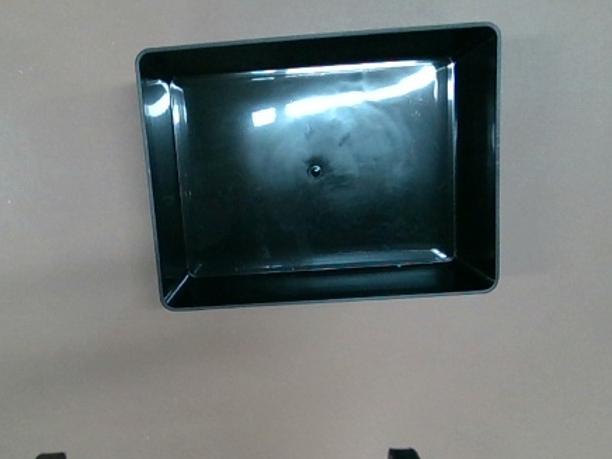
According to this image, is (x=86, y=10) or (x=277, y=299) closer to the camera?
(x=277, y=299)

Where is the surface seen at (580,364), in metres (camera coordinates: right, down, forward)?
(0.316, 0.157, 0.641)

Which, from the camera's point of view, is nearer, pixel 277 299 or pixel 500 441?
pixel 277 299

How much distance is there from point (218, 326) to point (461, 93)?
1.205 feet

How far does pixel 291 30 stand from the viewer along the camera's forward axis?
586 millimetres

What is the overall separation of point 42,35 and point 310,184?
0.332m

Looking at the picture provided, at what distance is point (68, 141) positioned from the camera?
594 mm

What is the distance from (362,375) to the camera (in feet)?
2.094

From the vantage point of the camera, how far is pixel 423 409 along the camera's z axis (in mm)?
645

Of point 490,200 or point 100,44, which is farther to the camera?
point 100,44

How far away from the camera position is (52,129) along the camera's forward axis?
592 mm

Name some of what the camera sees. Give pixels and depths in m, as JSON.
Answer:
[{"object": "box", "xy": [482, 150], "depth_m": 0.550}]

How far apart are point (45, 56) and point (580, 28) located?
22.23 inches

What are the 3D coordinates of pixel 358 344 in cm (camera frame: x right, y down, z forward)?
(6.1, 13.5, 63.4)

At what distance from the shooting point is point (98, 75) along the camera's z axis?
1.921 ft

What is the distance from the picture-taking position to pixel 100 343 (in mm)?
627

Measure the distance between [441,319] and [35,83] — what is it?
526 mm

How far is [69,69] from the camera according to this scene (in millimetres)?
583
